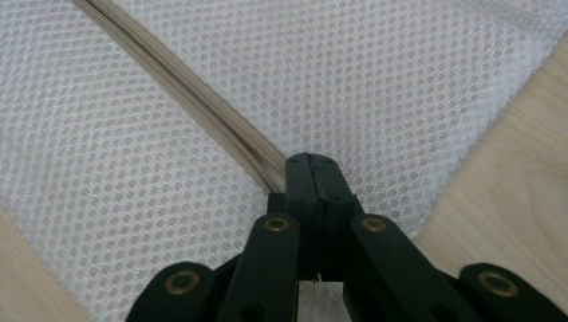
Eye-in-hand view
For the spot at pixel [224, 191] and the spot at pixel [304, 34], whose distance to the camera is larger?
spot at pixel [304, 34]

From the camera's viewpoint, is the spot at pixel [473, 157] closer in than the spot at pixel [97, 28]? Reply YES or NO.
YES

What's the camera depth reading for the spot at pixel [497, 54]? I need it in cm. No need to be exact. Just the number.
12

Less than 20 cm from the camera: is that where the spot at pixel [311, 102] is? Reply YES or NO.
YES

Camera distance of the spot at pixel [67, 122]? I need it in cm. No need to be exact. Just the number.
12

